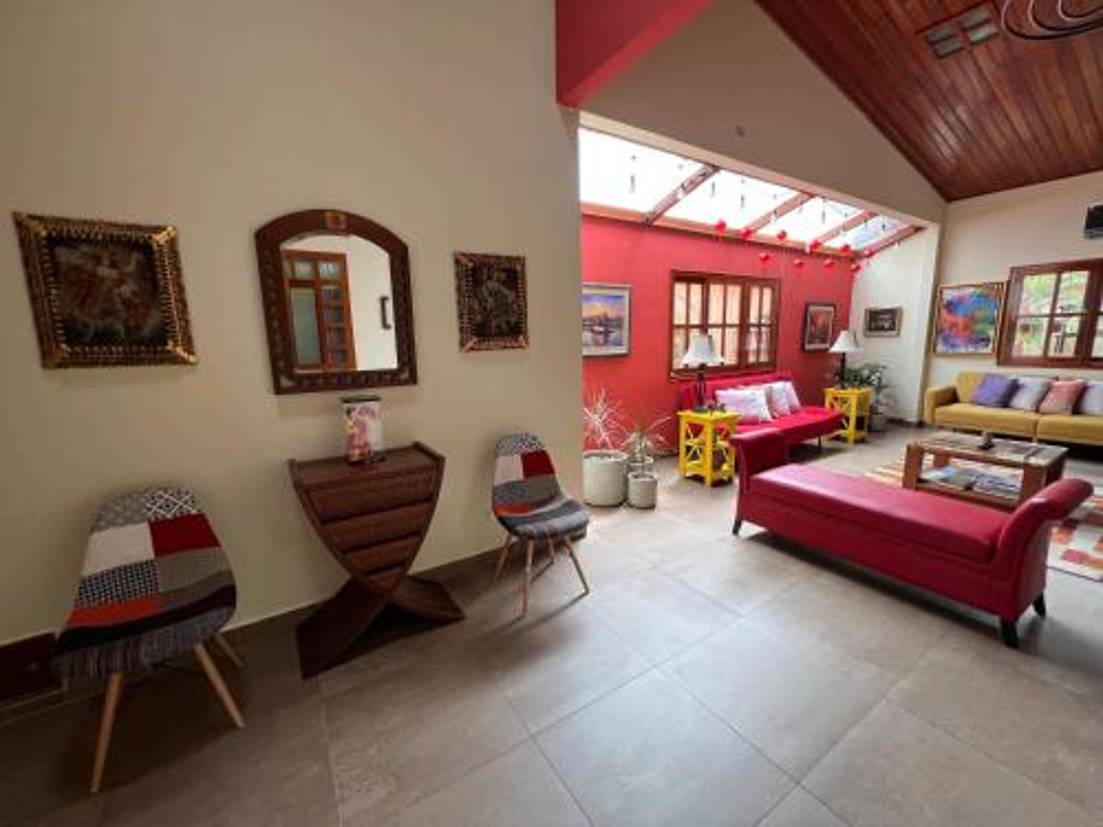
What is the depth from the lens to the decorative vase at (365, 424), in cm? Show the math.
Edge pixels: (361, 395), (365, 460)
Actual size across the view ≈ 30.2 cm
Apparent size = √((365 - 361)² + (460 - 395)²) = 65 px
Focal length ≈ 450 px
Depth = focal length · actual size / apparent size = 450 · 30.2 / 65 = 209.1 cm
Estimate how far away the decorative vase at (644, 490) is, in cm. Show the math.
Edge pixels: (642, 472), (642, 509)
Actual size across the view ≈ 29.2 cm
Apparent size = 509 - 472 = 37 px
Depth = focal length · actual size / apparent size = 450 · 29.2 / 37 = 355.1 cm
